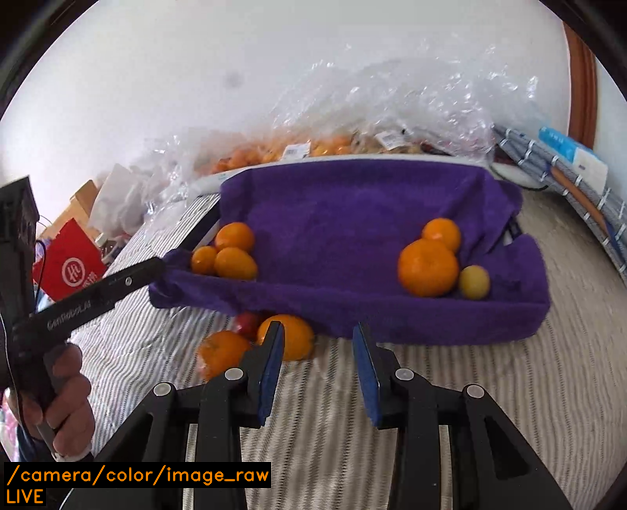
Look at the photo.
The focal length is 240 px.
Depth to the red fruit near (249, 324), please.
around 6.4 inches
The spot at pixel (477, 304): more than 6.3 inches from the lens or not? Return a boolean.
false
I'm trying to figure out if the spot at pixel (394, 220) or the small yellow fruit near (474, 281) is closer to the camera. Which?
the small yellow fruit near (474, 281)
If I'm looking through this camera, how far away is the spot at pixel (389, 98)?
around 12.2 inches
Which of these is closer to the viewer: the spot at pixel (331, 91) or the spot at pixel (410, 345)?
the spot at pixel (410, 345)
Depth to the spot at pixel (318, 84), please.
around 13.5 inches
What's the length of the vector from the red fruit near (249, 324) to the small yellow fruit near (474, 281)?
around 6.3 inches
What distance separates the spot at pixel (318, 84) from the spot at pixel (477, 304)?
around 16.7 inches
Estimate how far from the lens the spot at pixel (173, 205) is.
around 13.9 inches
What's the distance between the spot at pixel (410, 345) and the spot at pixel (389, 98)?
around 14.4 inches
